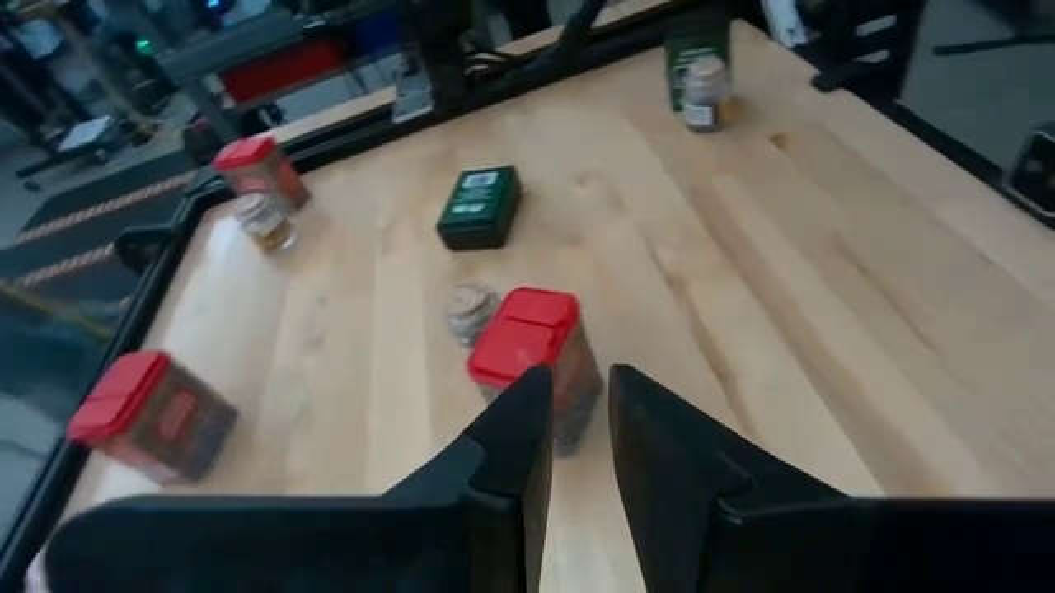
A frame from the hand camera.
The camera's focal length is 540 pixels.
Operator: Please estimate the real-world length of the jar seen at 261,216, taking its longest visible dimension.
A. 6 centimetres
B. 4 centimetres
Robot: A
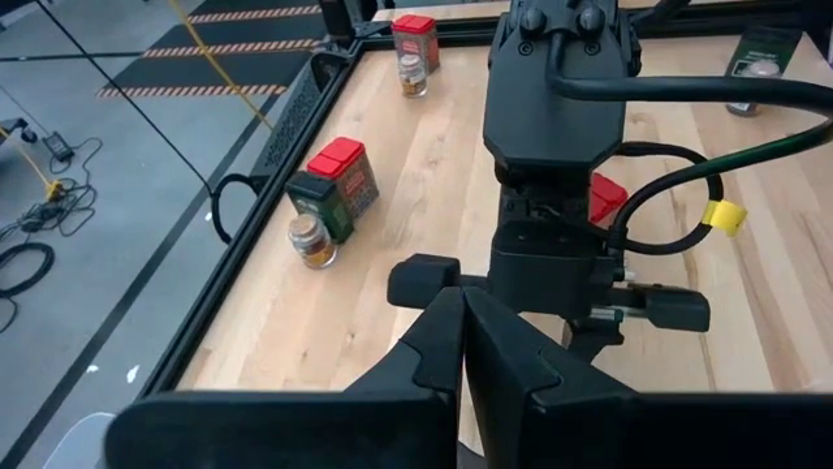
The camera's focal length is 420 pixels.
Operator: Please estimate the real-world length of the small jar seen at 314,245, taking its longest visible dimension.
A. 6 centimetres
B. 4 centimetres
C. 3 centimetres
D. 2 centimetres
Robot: A
